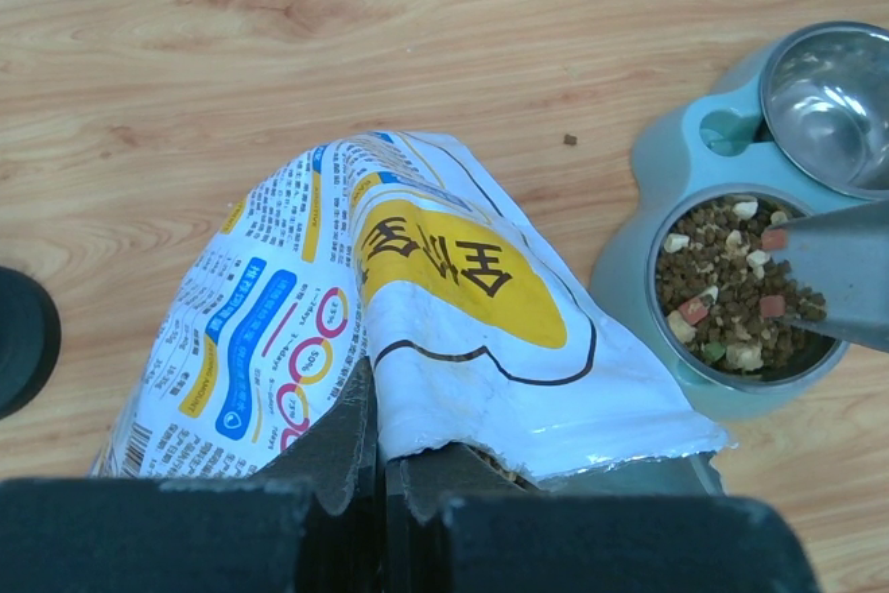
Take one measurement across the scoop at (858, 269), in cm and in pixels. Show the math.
Real span ≈ 7.3 cm
Edge pixels: (858, 206), (858, 342)
Apparent span = 342 - 206 = 136 px
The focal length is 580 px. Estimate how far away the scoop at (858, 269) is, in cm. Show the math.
Depth = focal length * real span / apparent span = 580 * 7.3 / 136 = 31.1 cm
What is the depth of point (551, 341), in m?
0.148
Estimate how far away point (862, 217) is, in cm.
30.8
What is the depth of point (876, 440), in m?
0.390
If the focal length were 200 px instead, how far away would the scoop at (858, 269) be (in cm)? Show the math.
Depth = focal length * real span / apparent span = 200 * 7.3 / 136 = 10.7 cm
